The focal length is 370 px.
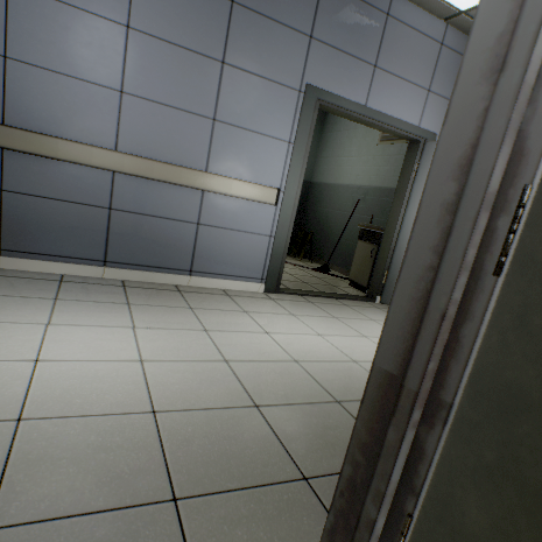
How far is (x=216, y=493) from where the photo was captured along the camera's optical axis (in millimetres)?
1223

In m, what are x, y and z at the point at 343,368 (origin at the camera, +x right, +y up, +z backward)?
(0.50, -0.68, -2.52)

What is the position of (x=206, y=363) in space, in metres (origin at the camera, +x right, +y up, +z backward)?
(-0.38, -0.55, -2.19)

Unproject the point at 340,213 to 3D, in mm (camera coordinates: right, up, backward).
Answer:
(1336, 1064, -7237)

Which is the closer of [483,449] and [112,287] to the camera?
[483,449]

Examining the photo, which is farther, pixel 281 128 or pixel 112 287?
pixel 281 128

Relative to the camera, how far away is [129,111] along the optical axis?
3.30 m

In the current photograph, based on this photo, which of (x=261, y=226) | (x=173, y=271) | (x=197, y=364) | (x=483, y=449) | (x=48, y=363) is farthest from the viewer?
(x=261, y=226)

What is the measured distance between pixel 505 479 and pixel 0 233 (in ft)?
12.1

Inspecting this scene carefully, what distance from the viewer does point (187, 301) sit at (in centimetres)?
331

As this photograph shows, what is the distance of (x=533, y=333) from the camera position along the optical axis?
65cm

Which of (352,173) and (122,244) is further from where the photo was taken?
(352,173)

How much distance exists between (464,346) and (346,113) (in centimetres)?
388

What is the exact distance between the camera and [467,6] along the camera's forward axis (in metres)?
4.01

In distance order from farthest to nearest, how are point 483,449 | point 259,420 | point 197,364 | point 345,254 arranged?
point 345,254
point 197,364
point 259,420
point 483,449

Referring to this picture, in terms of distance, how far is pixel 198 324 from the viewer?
110 inches

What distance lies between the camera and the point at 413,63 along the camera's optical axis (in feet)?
14.2

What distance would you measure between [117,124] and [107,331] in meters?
1.91

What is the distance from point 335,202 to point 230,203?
4.03 metres

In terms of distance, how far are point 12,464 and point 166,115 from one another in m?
3.02

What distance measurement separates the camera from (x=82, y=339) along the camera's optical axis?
2.15m

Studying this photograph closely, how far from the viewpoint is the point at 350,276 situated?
229 inches

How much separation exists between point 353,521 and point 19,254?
336cm
